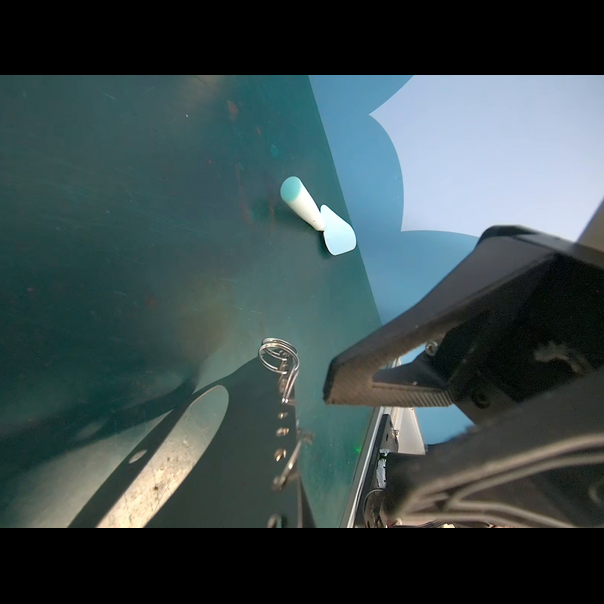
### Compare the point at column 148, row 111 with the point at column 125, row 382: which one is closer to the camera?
point at column 125, row 382

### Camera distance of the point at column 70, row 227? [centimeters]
12

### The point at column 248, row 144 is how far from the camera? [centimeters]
27

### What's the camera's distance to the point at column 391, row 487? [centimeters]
6

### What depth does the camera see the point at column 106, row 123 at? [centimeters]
15

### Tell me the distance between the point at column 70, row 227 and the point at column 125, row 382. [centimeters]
8

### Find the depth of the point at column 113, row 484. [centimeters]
11

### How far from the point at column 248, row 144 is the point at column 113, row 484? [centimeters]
29

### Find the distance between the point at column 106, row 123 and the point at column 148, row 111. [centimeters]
4

